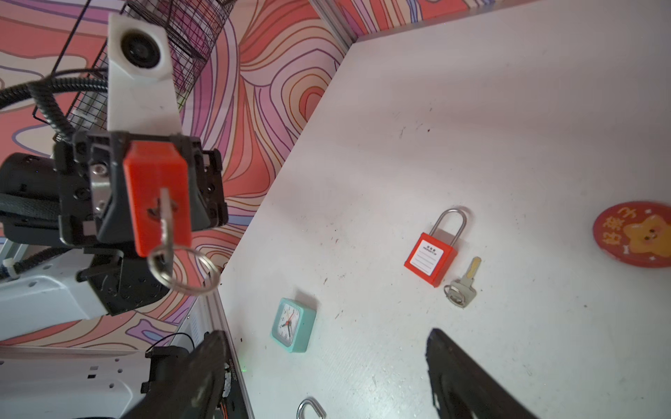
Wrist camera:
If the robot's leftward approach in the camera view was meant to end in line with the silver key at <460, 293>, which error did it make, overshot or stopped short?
overshot

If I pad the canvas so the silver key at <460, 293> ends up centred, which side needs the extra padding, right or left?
right

